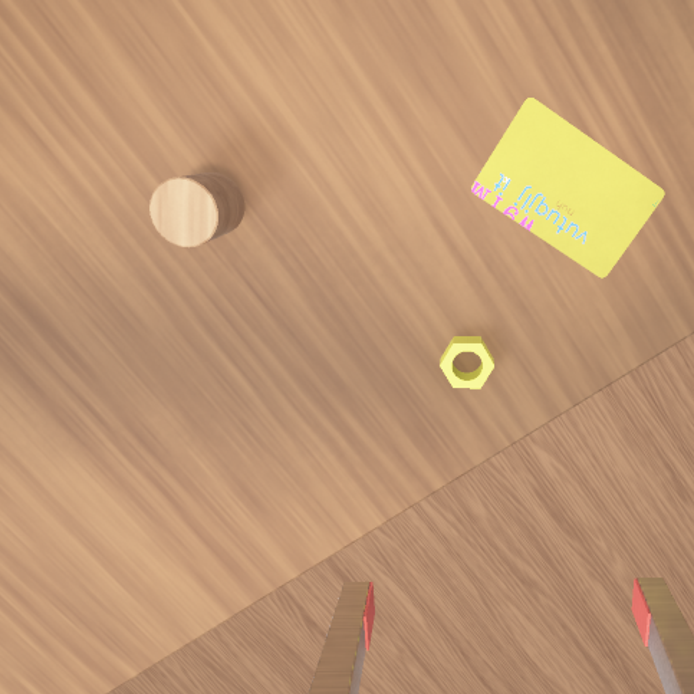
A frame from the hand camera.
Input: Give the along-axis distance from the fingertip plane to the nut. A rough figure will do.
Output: 210 millimeters
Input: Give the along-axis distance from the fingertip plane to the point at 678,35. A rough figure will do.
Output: 219 millimeters
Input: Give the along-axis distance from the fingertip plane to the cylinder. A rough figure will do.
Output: 176 millimeters
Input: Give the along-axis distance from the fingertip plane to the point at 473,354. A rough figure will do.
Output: 218 millimeters
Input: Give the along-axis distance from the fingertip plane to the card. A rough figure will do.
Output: 218 millimeters
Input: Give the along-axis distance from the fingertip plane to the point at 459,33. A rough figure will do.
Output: 220 millimeters
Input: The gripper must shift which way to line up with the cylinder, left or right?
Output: left
